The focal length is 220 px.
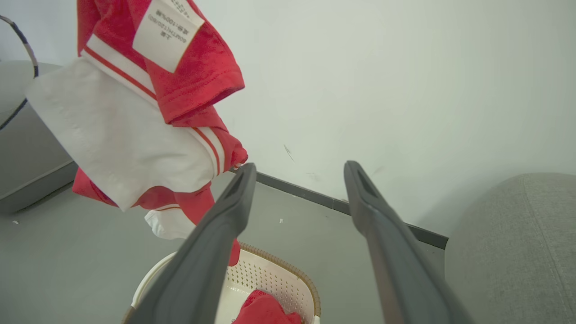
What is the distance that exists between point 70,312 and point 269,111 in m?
0.570

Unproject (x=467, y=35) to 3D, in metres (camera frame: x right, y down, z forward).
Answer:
(0.263, -0.184, 0.319)

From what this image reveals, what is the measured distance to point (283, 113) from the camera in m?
0.574

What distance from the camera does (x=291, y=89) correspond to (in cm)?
52.7

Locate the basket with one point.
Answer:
[281, 272]

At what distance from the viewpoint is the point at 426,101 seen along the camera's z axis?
1.282ft

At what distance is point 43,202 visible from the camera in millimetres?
675

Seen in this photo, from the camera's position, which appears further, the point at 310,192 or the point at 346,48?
the point at 310,192

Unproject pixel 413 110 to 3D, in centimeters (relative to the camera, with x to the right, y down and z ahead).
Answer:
(23.0, -9.3, 40.9)

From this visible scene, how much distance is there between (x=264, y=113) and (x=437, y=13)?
0.413 meters

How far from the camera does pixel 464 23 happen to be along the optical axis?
314 mm

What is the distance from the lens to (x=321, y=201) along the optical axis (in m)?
0.655

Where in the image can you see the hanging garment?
(188, 76)

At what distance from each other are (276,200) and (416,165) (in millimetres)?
378

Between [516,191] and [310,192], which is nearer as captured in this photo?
[516,191]

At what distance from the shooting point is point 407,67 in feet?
1.253

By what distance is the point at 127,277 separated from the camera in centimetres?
43.1

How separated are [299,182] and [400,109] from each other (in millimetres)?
346
